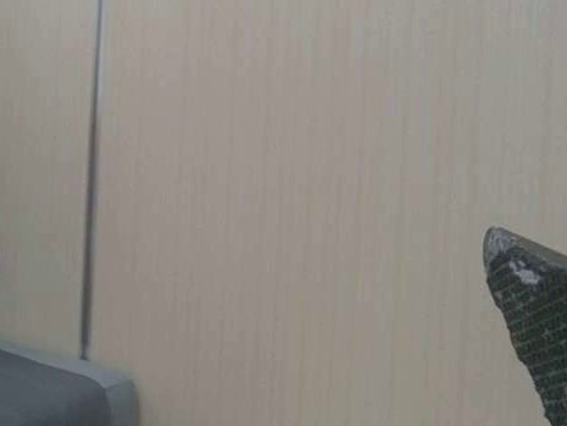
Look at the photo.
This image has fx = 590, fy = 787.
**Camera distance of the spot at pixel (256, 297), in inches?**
About 40.3 in.

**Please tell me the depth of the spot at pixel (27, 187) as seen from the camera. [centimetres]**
The depth is 115.8 cm.

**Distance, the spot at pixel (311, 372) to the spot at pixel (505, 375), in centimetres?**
28.8 cm

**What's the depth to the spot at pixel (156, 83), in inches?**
About 42.5 in.

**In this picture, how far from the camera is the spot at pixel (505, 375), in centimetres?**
Close to 92.4 cm.

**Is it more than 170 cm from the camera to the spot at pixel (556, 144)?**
no

